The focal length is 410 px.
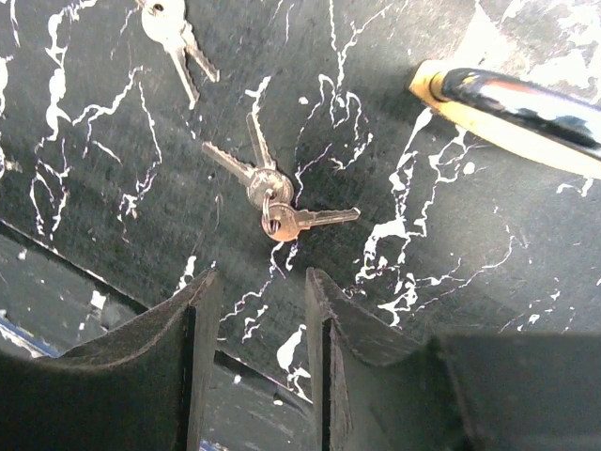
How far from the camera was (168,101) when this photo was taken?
18.2cm

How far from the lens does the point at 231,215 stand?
7.65 inches

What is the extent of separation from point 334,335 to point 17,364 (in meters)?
0.06

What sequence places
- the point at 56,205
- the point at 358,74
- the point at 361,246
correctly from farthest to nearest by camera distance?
1. the point at 56,205
2. the point at 361,246
3. the point at 358,74

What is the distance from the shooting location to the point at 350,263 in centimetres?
19.0

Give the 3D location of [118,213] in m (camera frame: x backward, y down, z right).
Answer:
(-0.207, -0.006, -0.095)

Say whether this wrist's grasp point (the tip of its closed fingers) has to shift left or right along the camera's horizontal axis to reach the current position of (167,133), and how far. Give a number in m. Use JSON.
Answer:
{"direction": "left", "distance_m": 0.047}

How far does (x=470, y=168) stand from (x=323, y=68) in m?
0.07

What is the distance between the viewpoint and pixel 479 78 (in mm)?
82

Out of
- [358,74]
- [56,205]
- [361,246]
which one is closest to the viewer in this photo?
[358,74]

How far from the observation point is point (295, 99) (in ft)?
0.56

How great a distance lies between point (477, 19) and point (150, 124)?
5.58 inches

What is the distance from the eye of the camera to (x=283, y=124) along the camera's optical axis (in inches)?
6.89

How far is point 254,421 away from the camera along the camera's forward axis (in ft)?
0.78

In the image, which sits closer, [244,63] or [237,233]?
[244,63]

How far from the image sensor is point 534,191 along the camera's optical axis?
0.538 ft

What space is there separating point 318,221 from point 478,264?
7.1cm

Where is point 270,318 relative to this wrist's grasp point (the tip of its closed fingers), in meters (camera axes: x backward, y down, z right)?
(-0.060, 0.029, -0.001)

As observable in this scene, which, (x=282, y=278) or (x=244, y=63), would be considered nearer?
(x=244, y=63)

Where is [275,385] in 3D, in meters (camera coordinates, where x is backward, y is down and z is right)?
(-0.226, 0.090, -0.014)

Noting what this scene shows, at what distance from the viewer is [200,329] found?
11.0 cm

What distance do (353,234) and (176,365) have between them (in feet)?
0.38

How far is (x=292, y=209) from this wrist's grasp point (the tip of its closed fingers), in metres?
0.05

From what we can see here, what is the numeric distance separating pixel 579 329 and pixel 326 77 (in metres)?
0.15

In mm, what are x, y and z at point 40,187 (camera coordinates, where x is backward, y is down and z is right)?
(-212, -21, -140)

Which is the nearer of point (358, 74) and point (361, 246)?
point (358, 74)

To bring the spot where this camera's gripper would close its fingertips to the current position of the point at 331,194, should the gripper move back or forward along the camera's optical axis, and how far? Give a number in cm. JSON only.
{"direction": "forward", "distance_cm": 3.3}
